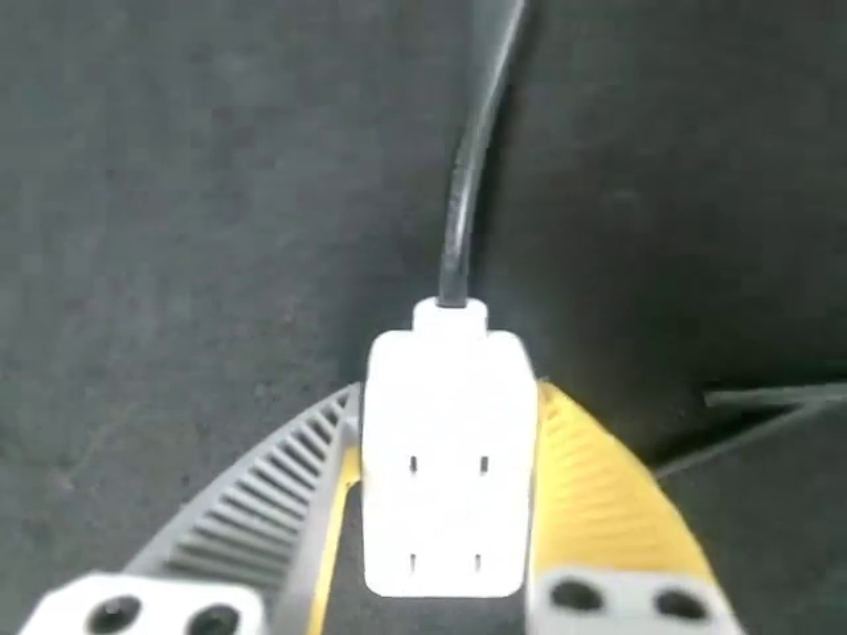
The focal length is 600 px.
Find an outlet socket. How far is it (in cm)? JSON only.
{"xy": [450, 450], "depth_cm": 9.3}
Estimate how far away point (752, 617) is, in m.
0.136
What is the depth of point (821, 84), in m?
0.087
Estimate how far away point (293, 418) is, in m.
0.110
